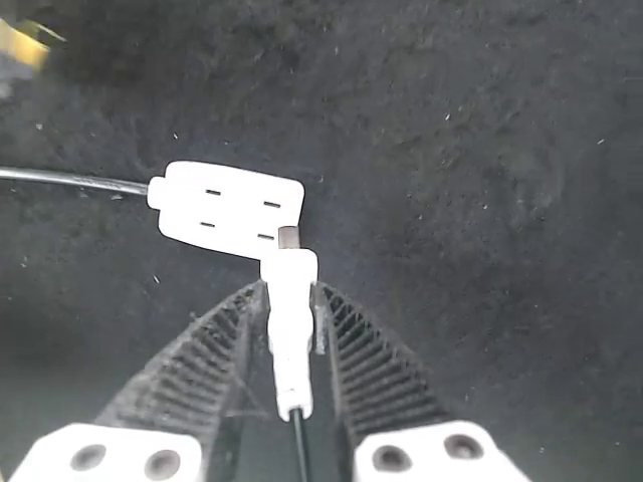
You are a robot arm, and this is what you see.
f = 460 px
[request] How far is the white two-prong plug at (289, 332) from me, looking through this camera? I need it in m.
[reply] 0.119 m.
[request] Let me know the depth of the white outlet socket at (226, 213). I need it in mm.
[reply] 172 mm.
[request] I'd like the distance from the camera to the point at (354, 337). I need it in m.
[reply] 0.105 m.
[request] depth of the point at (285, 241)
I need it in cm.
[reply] 13.8 cm.
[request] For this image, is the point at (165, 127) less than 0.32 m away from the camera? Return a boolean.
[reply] True
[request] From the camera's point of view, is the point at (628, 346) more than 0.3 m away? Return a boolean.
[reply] False
